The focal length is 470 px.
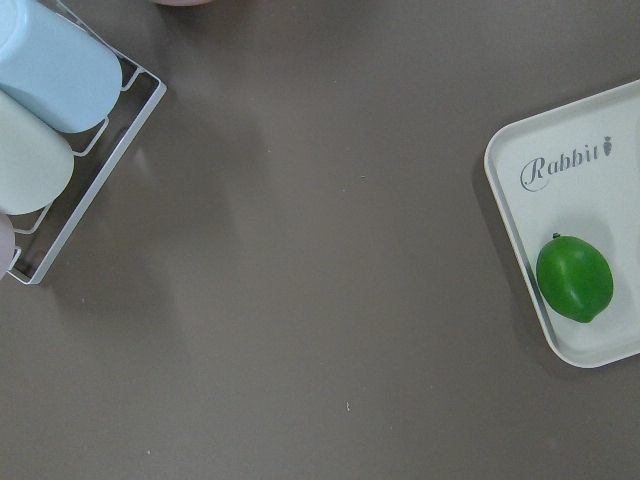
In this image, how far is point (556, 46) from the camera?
42.0 centimetres

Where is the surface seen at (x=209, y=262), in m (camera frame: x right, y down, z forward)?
(-0.103, 0.018, 0.430)

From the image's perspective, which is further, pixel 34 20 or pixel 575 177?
pixel 575 177

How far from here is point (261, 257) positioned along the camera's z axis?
1.401ft

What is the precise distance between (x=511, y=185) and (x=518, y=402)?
191 mm

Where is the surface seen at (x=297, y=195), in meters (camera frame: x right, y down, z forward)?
(-0.021, -0.044, 0.428)

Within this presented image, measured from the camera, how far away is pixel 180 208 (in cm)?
43.4

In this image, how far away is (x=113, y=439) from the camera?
42.6cm

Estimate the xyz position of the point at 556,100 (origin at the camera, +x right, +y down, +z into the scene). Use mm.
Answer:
(212, -128, 418)

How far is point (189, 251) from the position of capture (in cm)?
43.2

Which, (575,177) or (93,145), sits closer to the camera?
(575,177)

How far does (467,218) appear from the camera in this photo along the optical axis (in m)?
0.417

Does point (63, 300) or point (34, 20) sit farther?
point (63, 300)

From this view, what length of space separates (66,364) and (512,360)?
40.6cm

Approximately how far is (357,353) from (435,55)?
28.1 cm

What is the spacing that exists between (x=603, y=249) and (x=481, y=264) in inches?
4.16

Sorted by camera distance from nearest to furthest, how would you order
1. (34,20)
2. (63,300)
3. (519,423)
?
(34,20)
(519,423)
(63,300)

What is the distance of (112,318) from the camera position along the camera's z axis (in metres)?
0.433

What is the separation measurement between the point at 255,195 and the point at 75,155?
168mm

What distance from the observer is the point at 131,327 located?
431 millimetres

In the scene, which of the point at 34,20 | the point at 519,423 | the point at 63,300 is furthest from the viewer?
the point at 63,300

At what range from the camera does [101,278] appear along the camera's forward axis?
0.435 m

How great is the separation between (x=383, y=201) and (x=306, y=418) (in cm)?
20.7
